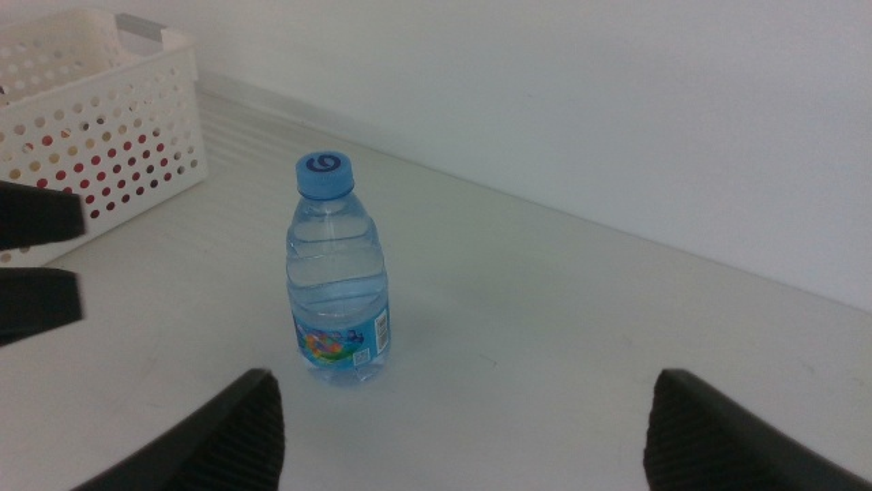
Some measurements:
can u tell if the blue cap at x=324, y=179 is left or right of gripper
left

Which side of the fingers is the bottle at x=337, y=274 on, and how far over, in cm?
left 6.6cm

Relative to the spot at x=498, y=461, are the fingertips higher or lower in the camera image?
higher

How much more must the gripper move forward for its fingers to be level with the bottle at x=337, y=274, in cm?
23.8cm

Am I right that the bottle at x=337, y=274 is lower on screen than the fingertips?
no

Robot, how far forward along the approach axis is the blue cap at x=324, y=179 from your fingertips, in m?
0.228m

